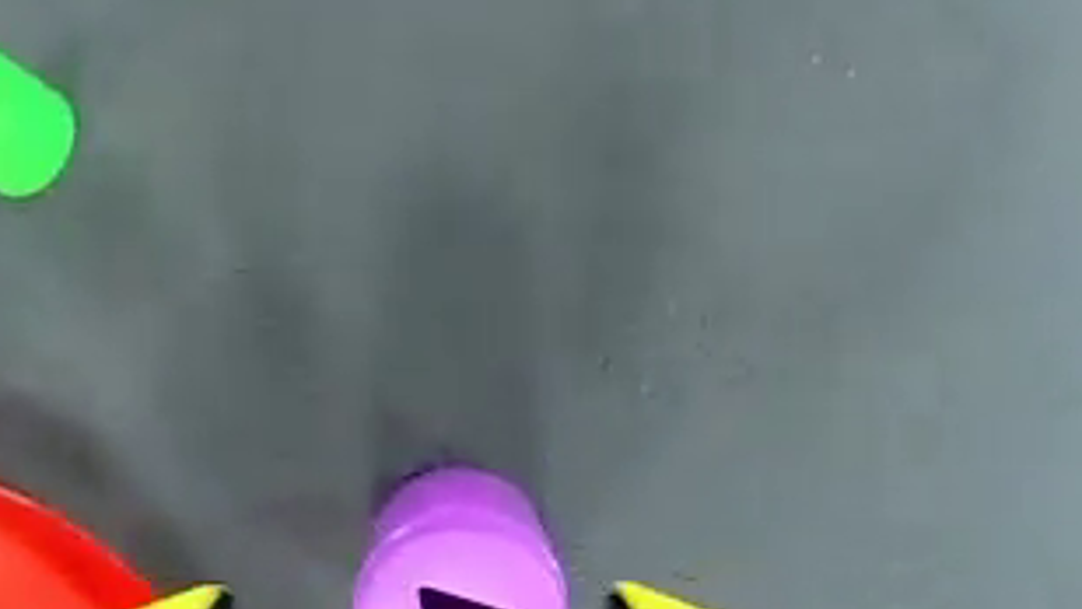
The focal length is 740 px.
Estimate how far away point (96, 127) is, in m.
0.159
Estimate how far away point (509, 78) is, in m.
0.158
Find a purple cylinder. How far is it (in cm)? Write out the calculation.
Location: (460, 593)
Edges: (355, 596), (565, 596)
Size in pixels = 565 - 355 = 210 px
Real size ~ 2.9 cm
Distance from the camera = focal length * real size / size in pixels = 740 * 2.9 / 210 = 10.2 cm
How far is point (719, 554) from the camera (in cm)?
14.9
